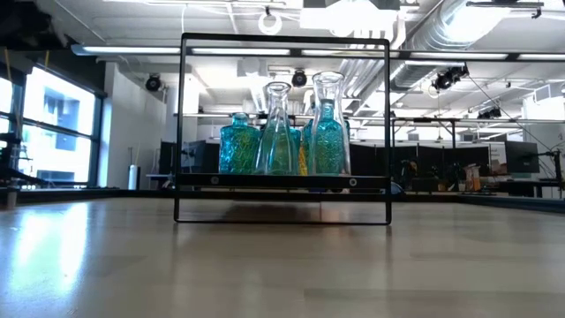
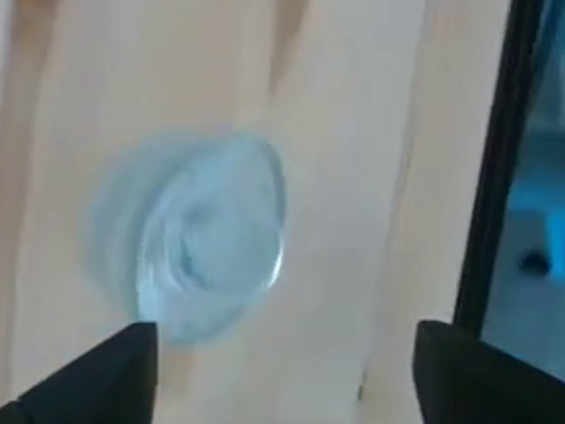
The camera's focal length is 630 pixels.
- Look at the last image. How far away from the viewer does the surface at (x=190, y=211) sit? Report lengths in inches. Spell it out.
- seven inches
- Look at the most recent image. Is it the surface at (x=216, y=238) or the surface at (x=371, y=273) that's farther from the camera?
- the surface at (x=371, y=273)
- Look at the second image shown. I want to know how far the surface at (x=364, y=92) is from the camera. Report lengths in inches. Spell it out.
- eleven inches
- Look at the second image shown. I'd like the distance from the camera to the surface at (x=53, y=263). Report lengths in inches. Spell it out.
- nine inches
